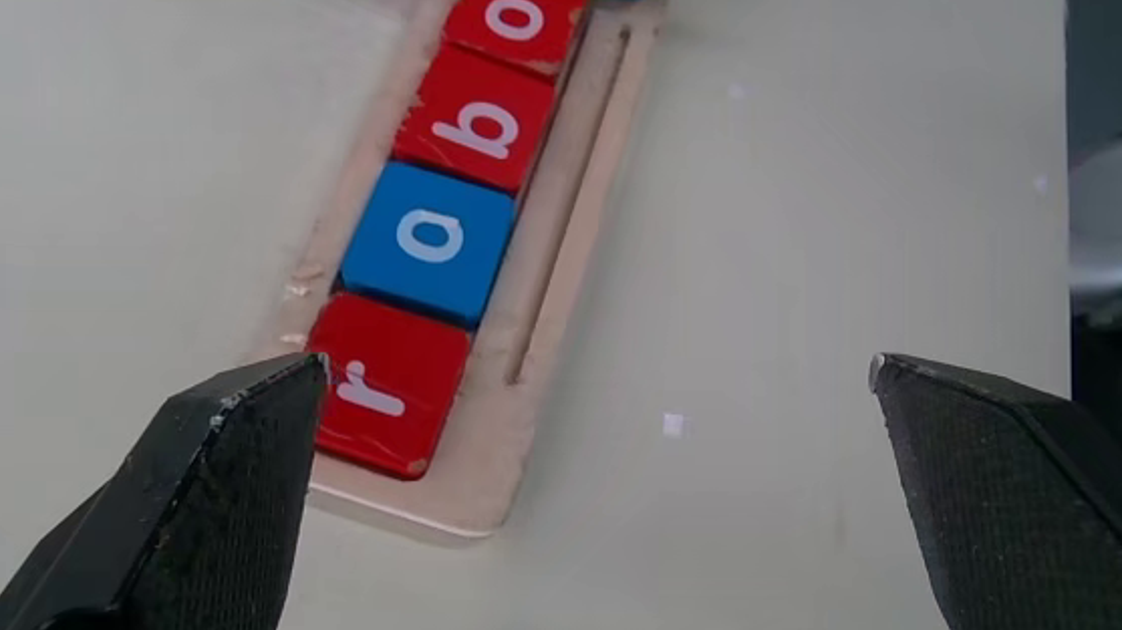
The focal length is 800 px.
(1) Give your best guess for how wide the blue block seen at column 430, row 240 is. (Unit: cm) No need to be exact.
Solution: 3 centimeters
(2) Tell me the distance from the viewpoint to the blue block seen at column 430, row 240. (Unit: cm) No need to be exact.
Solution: 17 centimeters
